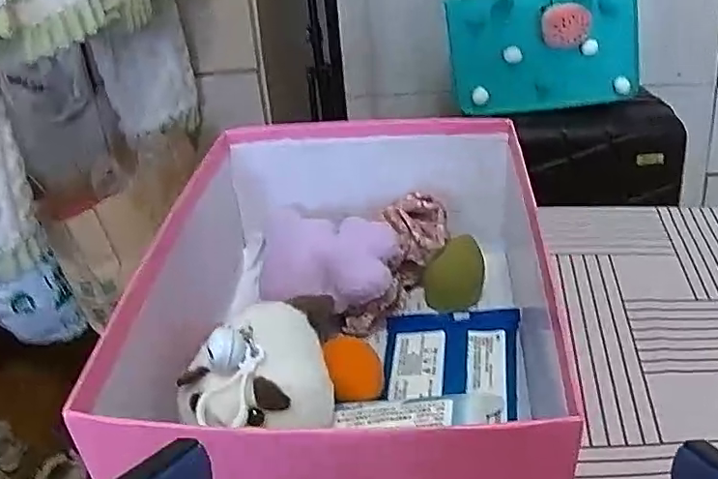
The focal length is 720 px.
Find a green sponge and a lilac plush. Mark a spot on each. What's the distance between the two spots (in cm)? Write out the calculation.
Green sponge: pixel (455, 270), depth ≈ 45.1 cm
Lilac plush: pixel (325, 255), depth ≈ 42.5 cm
Offset in the image plane ≈ 7.8 cm
Depth offset = 45.1 − 42.5 = 2.6 cm
Distance = √(offset in the image plane² + depth offset²) = √(7.8² + 2.6²) = 8.2 cm
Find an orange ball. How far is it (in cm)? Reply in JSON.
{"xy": [354, 367], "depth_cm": 37.4}
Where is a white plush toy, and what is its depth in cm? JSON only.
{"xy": [262, 381], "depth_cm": 30.2}
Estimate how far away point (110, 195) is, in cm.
106.5
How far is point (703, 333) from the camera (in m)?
0.44
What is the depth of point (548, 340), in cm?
31.1
